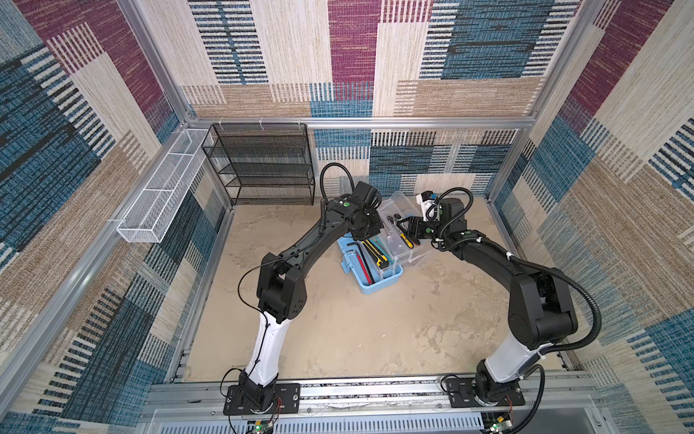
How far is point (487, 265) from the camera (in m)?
0.599
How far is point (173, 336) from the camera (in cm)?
87.4
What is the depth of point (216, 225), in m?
1.176
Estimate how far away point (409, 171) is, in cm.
117.6
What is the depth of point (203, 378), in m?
0.790
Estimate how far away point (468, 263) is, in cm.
102.1
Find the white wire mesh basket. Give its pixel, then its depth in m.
(185, 156), 0.894 m
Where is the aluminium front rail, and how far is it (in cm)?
(406, 396), 76.3 cm
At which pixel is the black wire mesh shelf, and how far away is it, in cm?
(258, 164), 112.6 cm
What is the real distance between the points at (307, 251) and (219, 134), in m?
0.652
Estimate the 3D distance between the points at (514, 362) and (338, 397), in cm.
46.3
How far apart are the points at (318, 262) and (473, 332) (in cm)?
56.7
